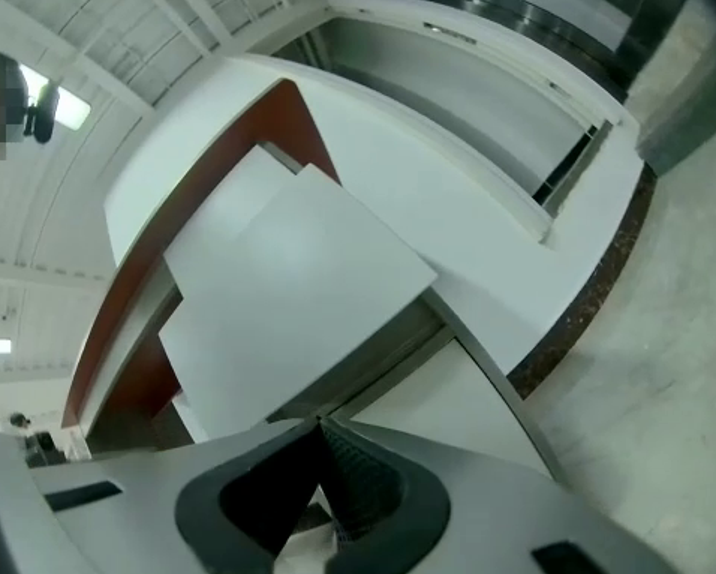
Of the surface at (153,129) and the surface at (301,292), the more distant from the viewpoint is the surface at (153,129).
Of the surface at (510,191) and the surface at (372,363), the more distant from the viewpoint is the surface at (510,191).
Of the surface at (241,403) and the surface at (174,254), the more distant from the viewpoint is the surface at (174,254).
Seen from the camera, the surface at (495,152) lies at a depth of 125.6 cm.
